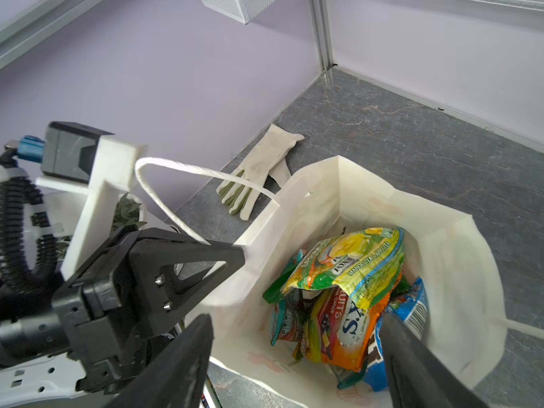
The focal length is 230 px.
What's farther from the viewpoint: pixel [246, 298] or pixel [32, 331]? Pixel [246, 298].
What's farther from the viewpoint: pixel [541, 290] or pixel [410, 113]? Pixel [410, 113].
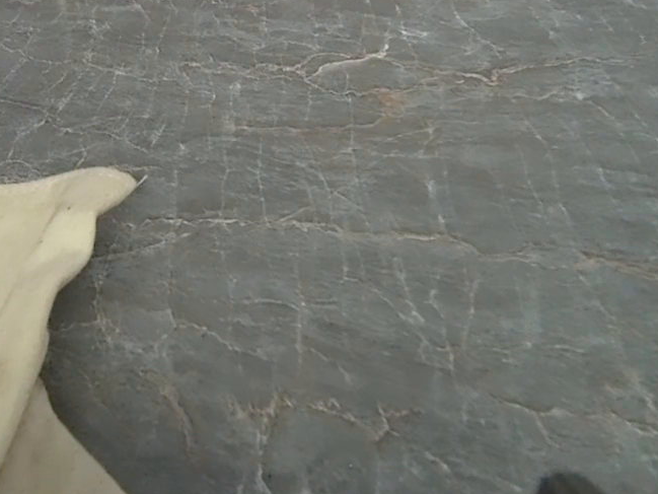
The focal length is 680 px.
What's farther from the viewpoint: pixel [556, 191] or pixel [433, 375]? Pixel [556, 191].
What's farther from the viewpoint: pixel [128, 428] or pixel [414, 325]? Pixel [414, 325].
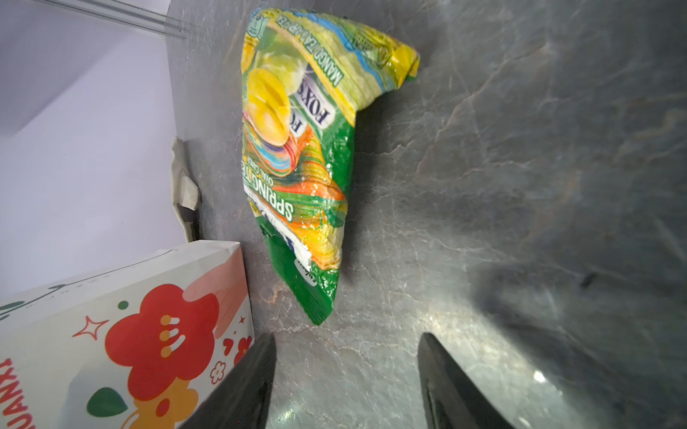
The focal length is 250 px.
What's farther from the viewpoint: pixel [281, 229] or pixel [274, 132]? Pixel [281, 229].
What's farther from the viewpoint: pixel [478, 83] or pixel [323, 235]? Pixel [323, 235].
